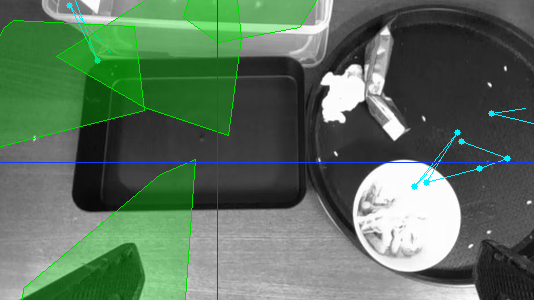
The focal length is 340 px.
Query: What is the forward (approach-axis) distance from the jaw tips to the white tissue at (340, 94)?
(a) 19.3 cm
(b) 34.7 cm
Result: (b) 34.7 cm
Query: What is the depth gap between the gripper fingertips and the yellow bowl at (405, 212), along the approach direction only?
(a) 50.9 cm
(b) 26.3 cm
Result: (b) 26.3 cm
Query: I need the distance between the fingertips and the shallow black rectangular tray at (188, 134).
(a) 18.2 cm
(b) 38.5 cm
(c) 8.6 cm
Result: (b) 38.5 cm
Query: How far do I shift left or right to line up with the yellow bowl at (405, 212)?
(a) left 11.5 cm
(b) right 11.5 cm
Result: (b) right 11.5 cm
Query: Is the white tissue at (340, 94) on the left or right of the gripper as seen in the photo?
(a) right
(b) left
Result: (a) right
